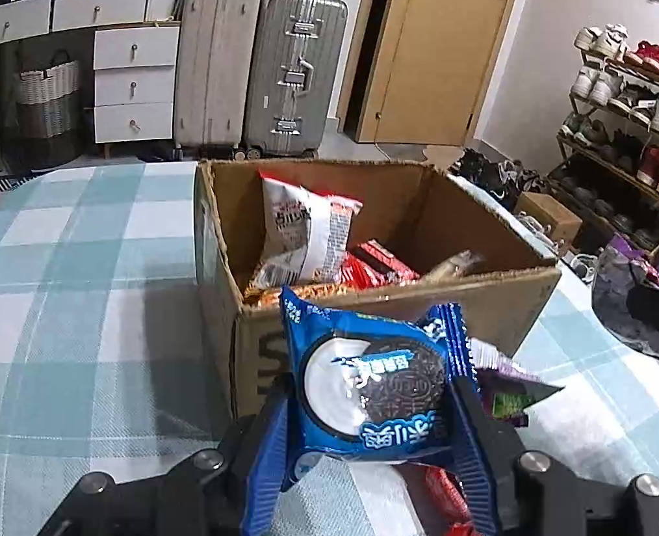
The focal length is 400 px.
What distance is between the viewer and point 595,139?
4.817 ft

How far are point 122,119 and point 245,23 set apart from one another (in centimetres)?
66.6

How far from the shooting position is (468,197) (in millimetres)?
328

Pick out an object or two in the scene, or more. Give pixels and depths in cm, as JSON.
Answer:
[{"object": "teal-and-white checked tablecloth", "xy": [59, 328], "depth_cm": 27.5}, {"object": "red snack wrapper", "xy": [449, 517], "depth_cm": 20.1}, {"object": "blue foil cookie packet", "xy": [374, 387], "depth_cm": 11.9}, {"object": "open brown cardboard box", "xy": [514, 289], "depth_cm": 23.2}]

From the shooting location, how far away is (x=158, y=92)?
1.494 m

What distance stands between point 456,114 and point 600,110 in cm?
104.0

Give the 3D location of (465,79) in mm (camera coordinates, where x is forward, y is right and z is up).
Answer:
(2277, 842, 1224)

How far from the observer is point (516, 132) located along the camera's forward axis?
2.282 metres

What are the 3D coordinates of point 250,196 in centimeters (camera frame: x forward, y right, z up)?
(31.8, -6.4, 5.8)

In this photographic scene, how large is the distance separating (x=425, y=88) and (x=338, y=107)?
0.535 meters

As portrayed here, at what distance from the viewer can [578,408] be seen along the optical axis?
0.285 m

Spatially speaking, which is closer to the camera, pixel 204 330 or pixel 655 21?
pixel 204 330

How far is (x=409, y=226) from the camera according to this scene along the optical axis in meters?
0.386

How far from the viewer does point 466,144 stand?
102.67 inches

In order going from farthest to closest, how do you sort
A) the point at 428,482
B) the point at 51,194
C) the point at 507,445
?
the point at 51,194, the point at 428,482, the point at 507,445

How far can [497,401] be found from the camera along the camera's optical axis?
206 mm

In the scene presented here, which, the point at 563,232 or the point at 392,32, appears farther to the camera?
the point at 392,32

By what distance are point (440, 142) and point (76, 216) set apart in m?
2.473
